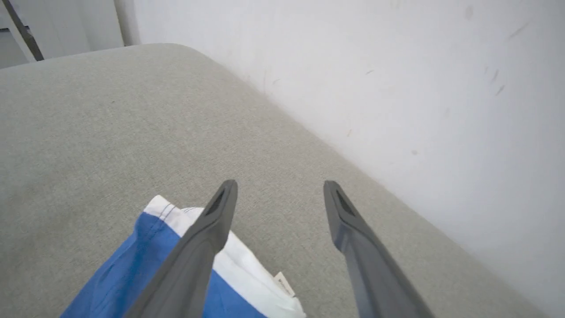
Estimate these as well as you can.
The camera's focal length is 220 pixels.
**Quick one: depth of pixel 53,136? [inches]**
10.1 in

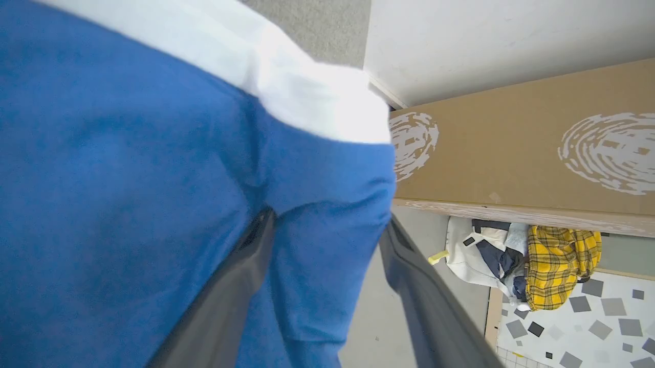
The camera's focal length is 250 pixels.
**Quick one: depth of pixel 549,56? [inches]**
16.5 in

